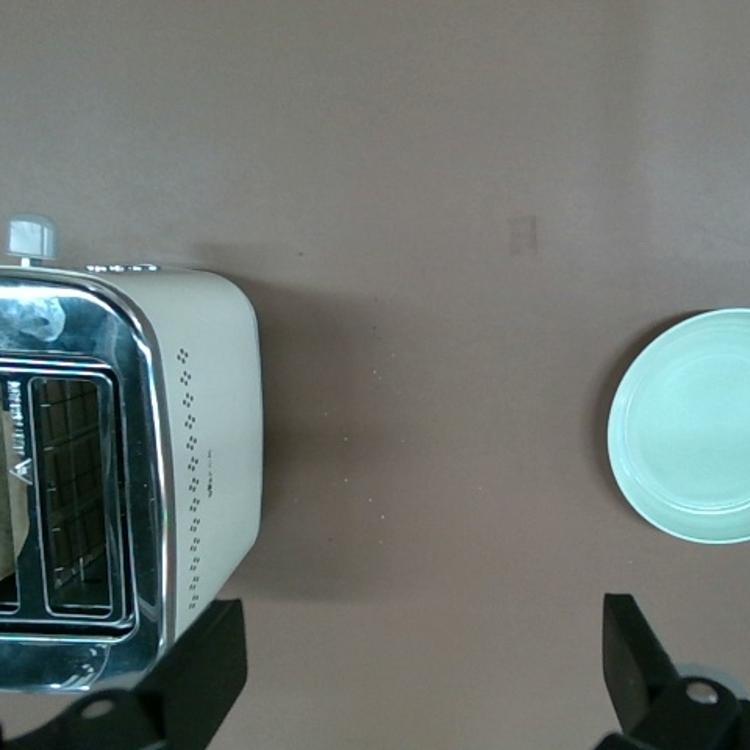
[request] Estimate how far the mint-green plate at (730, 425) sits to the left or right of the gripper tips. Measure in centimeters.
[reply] right: 23.3 centimeters
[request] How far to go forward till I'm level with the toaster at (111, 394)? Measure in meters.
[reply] roughly 0.159 meters
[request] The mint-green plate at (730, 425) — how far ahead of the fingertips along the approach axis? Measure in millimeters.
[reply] roughly 346 millimeters
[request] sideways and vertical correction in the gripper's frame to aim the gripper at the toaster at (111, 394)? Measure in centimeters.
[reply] left: 17.8 centimeters, up: 4.2 centimeters
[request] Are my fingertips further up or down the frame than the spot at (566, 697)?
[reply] up
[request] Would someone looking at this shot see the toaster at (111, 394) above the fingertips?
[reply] yes
